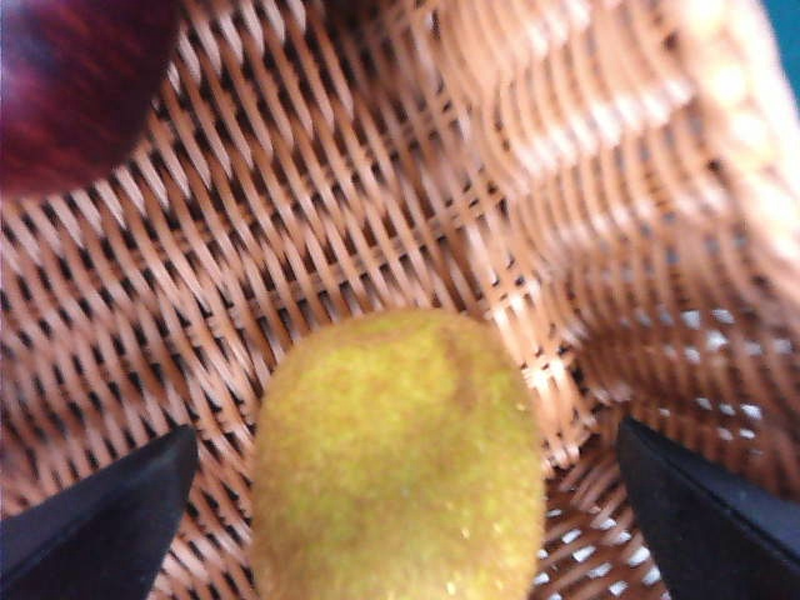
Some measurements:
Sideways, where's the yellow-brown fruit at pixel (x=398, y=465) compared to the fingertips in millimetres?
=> That's 3 millimeters left.
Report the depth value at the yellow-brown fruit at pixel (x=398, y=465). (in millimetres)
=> Roughly 97 millimeters from the viewpoint.
